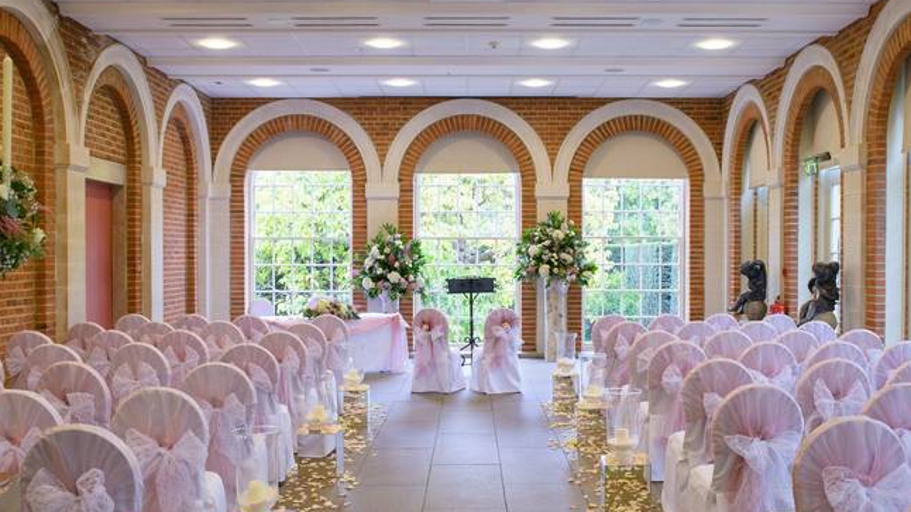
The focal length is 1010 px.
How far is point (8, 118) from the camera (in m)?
3.104
